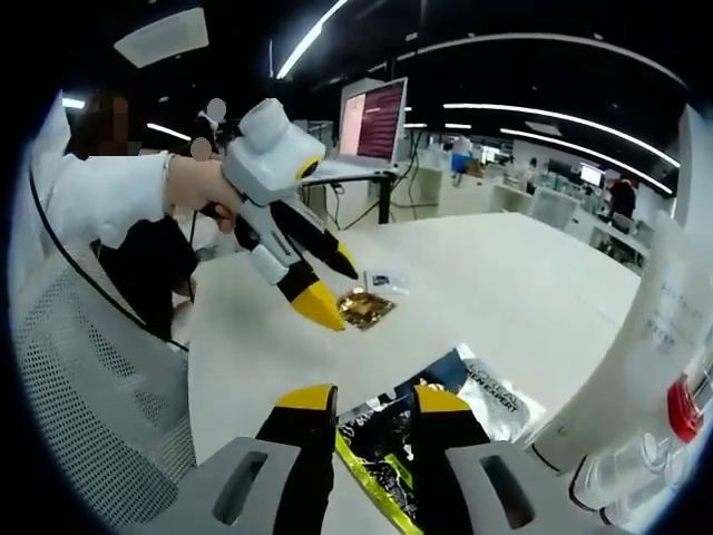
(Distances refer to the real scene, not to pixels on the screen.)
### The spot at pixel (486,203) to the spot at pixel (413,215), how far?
approx. 118.1 centimetres

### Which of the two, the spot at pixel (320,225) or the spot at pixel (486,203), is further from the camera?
the spot at pixel (486,203)

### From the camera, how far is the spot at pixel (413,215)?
approx. 322.2 centimetres

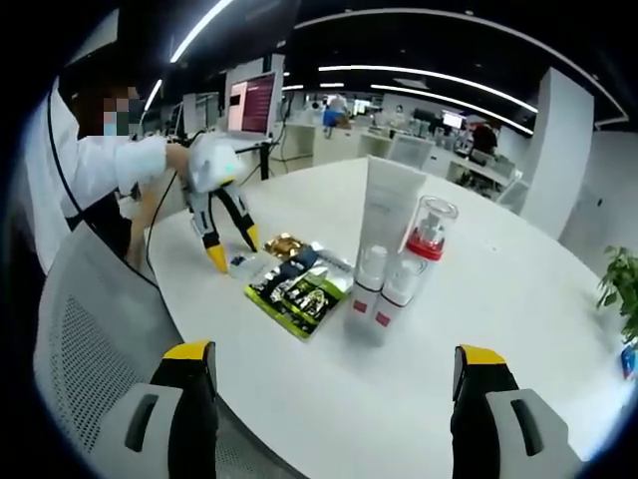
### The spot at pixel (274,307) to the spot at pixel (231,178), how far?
approx. 17.9 centimetres

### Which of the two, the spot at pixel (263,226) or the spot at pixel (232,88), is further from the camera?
the spot at pixel (232,88)

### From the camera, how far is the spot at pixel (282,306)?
approx. 26.6 centimetres

